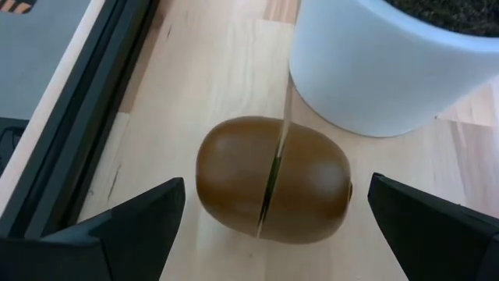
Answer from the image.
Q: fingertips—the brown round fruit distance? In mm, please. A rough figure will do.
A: 23
